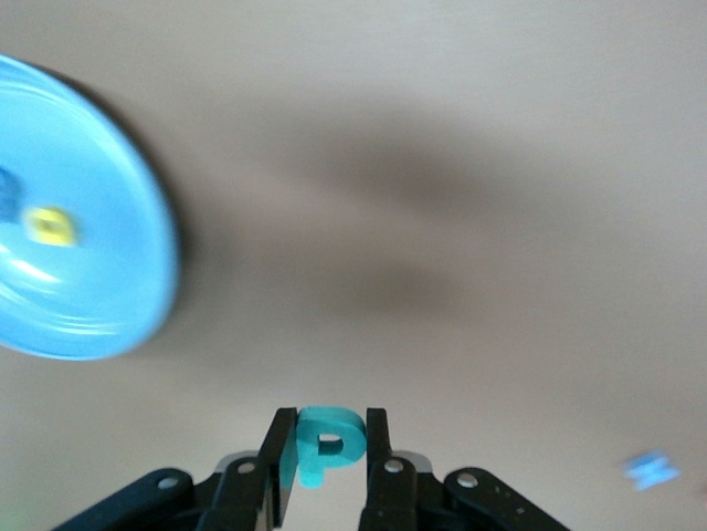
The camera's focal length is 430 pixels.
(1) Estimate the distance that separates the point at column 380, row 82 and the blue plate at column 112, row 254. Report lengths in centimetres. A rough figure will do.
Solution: 21 centimetres
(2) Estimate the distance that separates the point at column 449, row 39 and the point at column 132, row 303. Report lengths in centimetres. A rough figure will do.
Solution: 26 centimetres
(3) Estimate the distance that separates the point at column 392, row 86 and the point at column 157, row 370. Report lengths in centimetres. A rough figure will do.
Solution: 27 centimetres
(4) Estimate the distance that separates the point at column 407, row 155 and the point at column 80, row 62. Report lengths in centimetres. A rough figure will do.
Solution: 19 centimetres
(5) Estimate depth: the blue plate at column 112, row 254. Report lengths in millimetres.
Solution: 284 millimetres
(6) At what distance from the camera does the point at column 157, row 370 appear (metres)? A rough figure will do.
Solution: 0.33 metres
